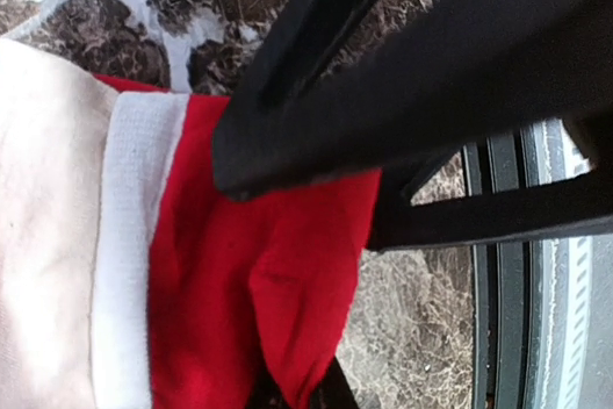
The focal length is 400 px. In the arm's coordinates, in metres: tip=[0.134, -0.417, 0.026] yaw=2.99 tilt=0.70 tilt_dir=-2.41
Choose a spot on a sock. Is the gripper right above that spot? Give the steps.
Sock: pixel (103, 288)
Spot straight below the gripper: (279, 344)
Error right in the picture ~ -0.047 m
Error up in the picture ~ 0.024 m
Picture right, in the arm's axes = (cos(yaw), sin(yaw)) = (cos(2.99), sin(2.99)) = (-0.989, 0.151)
Picture up, in the arm's axes = (-sin(yaw), cos(yaw)) = (-0.151, -0.989)
Move = error right * picture right + error up * picture up = -0.047 * (-0.989, 0.151) + 0.024 * (-0.151, -0.989) = (0.043, -0.031) m
New position = tip + move = (0.134, -0.417) + (0.043, -0.031) = (0.177, -0.448) m
Distance to move = sqrt(0.043**2 + (-0.031)**2) = 0.053 m
Lined up (within 0.02 m)? 0.053 >= 0.02, so no
